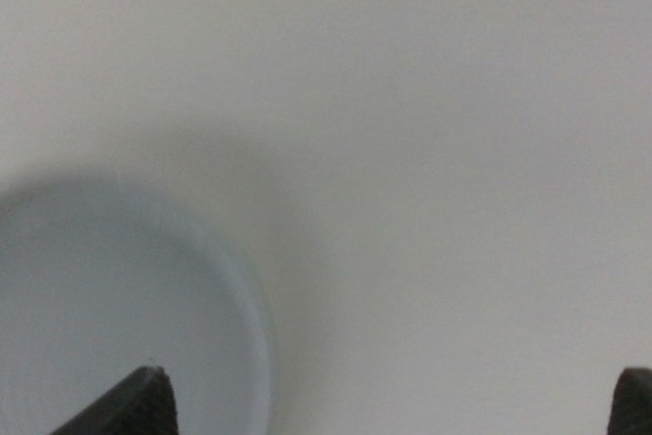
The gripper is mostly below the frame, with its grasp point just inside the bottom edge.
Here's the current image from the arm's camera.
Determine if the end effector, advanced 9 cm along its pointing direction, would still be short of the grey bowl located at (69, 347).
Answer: Yes.
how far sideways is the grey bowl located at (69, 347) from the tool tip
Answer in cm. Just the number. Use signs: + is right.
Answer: -13.7
